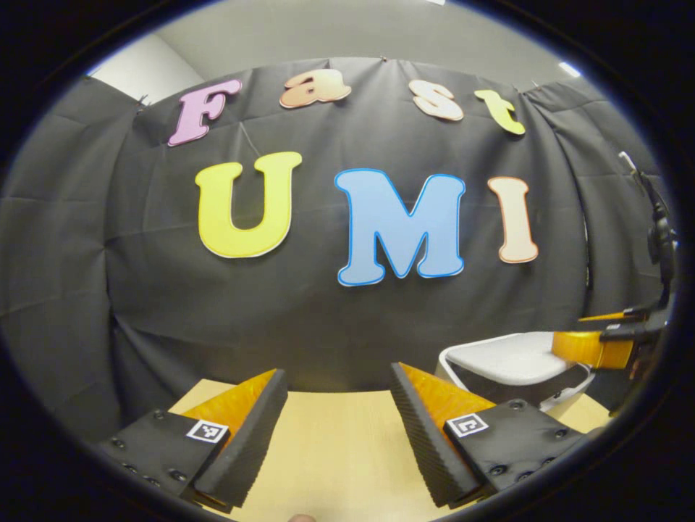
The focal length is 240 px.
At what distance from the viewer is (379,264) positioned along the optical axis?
61.4 cm

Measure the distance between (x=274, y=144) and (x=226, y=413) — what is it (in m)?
0.751

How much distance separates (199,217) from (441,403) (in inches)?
29.54

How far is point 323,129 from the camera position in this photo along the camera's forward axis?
620 millimetres

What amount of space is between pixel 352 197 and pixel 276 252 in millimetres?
266

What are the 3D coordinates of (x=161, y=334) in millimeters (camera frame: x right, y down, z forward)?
(-657, 296, 587)

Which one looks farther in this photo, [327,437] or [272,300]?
[272,300]

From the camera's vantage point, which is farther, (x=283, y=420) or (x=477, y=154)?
(x=477, y=154)

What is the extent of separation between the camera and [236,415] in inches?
2.89

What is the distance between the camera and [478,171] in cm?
63.3

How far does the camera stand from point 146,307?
1.920 ft

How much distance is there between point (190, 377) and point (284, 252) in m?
0.632

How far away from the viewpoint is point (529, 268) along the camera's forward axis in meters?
0.636

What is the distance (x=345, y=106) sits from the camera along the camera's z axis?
62.4 centimetres

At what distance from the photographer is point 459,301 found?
625mm

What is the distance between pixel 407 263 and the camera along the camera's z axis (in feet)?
2.018

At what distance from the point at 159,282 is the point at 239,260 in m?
0.337

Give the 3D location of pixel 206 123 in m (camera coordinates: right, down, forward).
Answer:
(-0.517, -0.595, 0.607)

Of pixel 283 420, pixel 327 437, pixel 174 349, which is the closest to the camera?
pixel 327 437

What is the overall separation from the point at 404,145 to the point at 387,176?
0.147 m

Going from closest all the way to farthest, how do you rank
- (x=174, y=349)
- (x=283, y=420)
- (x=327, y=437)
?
(x=327, y=437) < (x=283, y=420) < (x=174, y=349)

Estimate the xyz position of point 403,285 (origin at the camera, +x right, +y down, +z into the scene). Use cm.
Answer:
(15.4, 7.5, 61.8)

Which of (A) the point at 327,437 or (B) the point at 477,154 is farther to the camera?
(B) the point at 477,154
